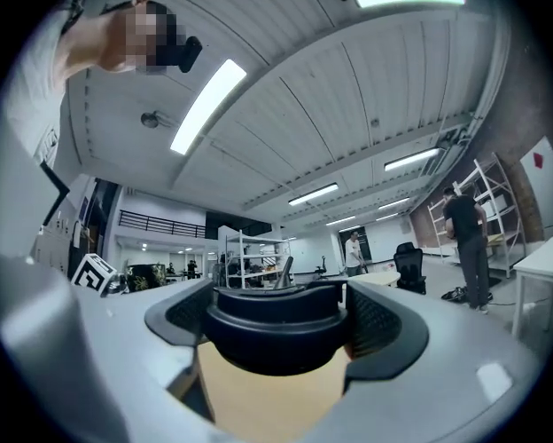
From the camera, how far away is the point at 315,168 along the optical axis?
2.348 metres

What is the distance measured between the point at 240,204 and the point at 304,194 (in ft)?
5.631

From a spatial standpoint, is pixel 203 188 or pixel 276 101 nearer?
pixel 276 101

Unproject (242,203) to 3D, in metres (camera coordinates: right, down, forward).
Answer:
(-0.893, -0.462, 3.415)

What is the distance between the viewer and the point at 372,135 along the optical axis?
1.581 meters

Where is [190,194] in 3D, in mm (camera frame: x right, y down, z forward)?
(-1805, -552, 2518)

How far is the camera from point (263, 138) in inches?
64.46

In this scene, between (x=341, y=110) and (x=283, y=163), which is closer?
(x=341, y=110)

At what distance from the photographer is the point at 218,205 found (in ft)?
9.860

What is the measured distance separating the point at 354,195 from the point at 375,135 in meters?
2.083

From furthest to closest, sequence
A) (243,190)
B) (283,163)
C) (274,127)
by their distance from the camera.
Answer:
(243,190) → (283,163) → (274,127)

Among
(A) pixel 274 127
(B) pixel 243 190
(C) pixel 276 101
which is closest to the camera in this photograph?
(C) pixel 276 101

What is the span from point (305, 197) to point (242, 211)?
1.743 m

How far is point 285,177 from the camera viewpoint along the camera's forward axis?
2.541 m

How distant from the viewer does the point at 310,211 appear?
420.4 centimetres

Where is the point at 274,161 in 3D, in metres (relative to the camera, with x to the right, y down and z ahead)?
(-0.039, -1.000, 2.094)

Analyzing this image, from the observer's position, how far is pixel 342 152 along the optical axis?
6.452 feet

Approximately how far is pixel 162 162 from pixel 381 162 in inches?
161.02

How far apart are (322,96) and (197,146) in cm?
160.9

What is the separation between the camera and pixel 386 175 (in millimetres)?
2633

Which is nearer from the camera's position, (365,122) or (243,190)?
(365,122)

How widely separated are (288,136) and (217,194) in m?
2.026

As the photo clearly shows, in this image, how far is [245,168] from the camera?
2.184 meters
